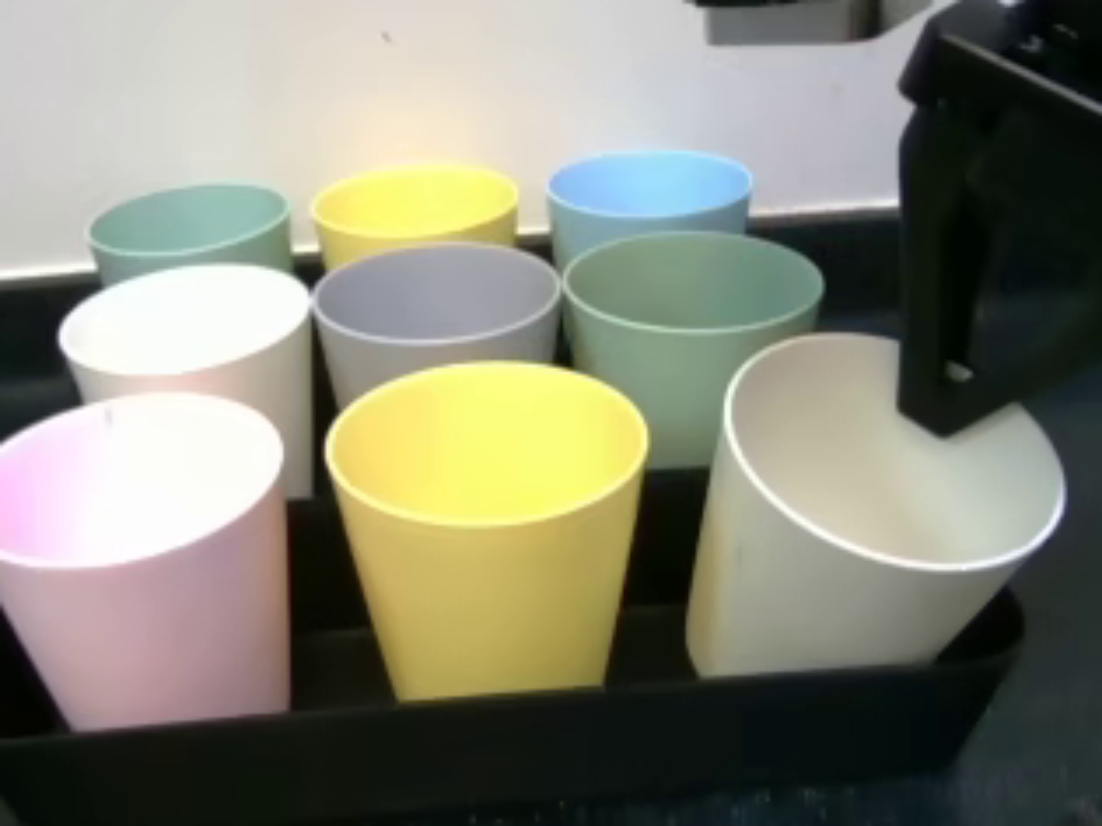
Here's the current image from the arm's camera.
Operator: An arm moving in from the image's left side grabs the first object it reaches horizontally. Which is it, the yellow cup @ (488, 449) or the white cup @ (837, 463)?
A) the yellow cup
B) the white cup
Robot: A
Operator: To make space for a caption beside the white cup @ (837, 463), away from the yellow cup @ (488, 449), should the image be padded on the right or left edge?
A) left
B) right
Robot: B
Operator: To look directly at the pink cup @ (124, 498), should a person sharing the camera's viewpoint turn left or right?
A) left
B) right
Robot: A
Operator: Is the claim 'the pink cup @ (124, 498) is not on the left side of the photo' correct?
A) no
B) yes
Robot: A
